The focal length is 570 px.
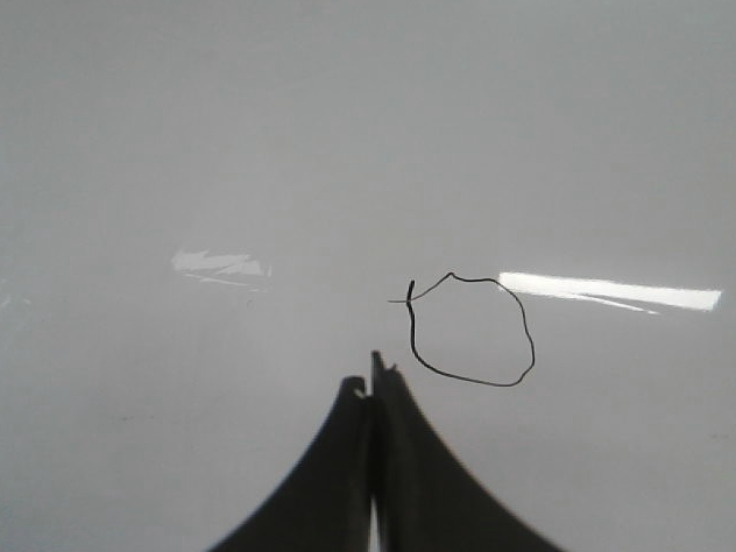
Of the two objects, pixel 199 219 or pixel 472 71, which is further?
pixel 199 219

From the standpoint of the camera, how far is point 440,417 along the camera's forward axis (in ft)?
1.31

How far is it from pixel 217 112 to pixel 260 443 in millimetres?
270

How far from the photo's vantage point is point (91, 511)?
472mm

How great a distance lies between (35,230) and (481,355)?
408 mm

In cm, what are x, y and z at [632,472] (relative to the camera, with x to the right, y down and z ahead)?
(16.3, 12.1, 36.1)

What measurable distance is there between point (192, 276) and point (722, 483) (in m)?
0.39

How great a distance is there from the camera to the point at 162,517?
0.45 meters

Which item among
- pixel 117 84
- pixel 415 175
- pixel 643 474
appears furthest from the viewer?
pixel 117 84

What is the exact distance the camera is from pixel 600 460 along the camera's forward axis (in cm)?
36.7

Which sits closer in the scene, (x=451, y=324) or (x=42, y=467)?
(x=451, y=324)

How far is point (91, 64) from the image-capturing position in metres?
0.52

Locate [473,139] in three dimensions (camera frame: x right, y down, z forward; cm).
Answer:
(7.6, -9.9, 41.4)

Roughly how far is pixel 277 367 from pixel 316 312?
2.01 inches

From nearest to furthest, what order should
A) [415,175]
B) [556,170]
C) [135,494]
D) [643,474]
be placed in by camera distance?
[643,474], [556,170], [415,175], [135,494]

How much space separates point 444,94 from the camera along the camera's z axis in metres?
0.42

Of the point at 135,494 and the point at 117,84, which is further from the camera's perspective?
the point at 117,84

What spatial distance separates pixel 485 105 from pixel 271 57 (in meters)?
0.18

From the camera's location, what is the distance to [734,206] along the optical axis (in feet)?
1.19

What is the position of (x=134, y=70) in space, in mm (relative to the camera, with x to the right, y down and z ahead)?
(-207, -182, 507)

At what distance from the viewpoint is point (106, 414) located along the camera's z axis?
1.566 ft

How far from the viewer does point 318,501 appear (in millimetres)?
72

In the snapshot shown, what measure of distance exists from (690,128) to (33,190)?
537 mm
